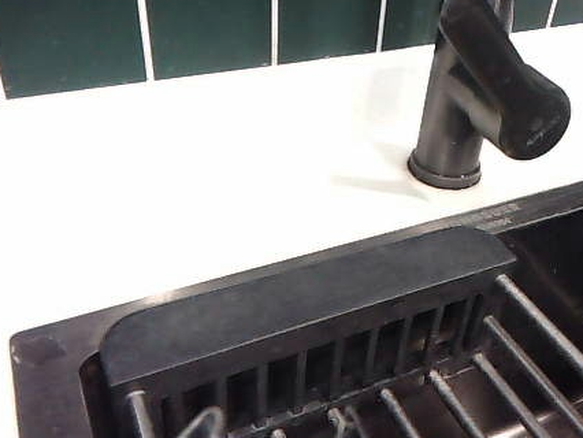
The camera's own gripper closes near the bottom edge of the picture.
the faucet near (486, 93) lateral offset from the gripper axis (inches) = 3.1 to the right
estimated depth of the faucet near (486, 93) (inches) = 12.1
